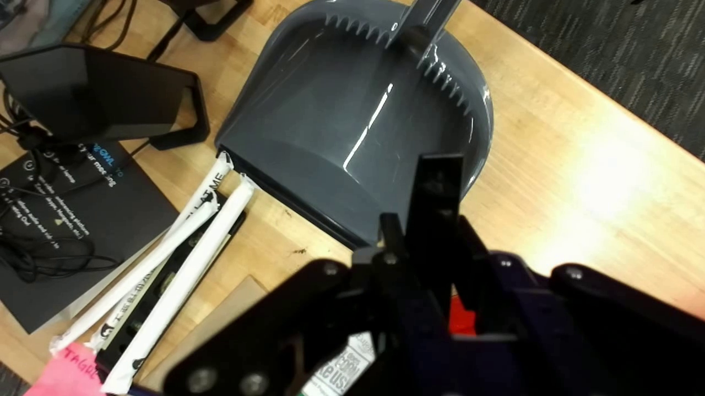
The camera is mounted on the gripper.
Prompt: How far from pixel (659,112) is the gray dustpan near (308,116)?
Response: approximately 54.8 inches

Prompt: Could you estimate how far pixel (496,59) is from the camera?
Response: approximately 15.1 inches

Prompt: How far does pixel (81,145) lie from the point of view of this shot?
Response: approximately 16.0 inches

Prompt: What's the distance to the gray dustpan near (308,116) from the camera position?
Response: approximately 15.4 inches

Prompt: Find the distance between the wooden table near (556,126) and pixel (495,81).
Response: approximately 2.8 inches

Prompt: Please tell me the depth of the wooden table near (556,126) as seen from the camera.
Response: approximately 15.0 inches

